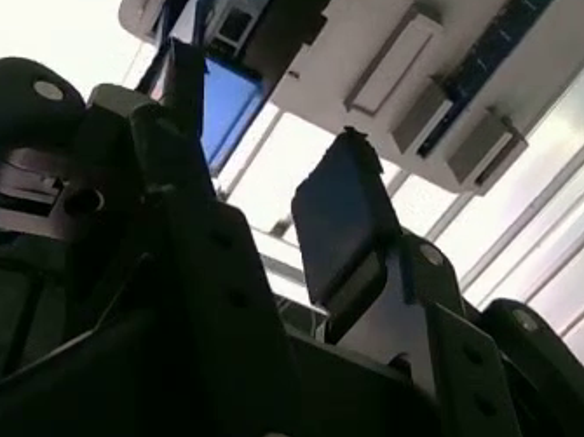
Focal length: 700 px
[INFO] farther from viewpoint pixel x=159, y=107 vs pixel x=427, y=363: pixel x=159, y=107
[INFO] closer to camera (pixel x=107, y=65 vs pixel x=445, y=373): pixel x=445, y=373
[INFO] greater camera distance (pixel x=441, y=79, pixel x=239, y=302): pixel x=441, y=79
